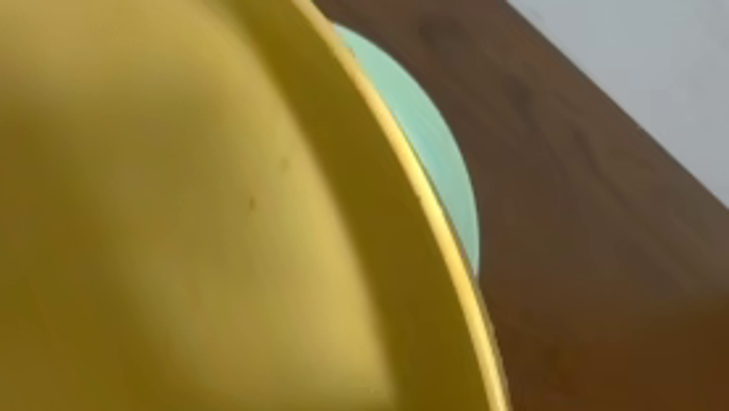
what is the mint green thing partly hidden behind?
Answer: it's partly hidden behind the big yellow dish.
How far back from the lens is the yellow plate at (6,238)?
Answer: 6.2 inches
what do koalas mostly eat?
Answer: koalas mostly eat eucalyptus leaves.
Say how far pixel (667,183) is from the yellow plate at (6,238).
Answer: 26.1 inches
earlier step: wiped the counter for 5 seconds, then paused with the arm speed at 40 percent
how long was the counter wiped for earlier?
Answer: the counter was wiped for 5 seconds.
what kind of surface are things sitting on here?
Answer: a brown wooden surface
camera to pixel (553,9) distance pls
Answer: 25.1 inches
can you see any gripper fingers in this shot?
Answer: no, none in view
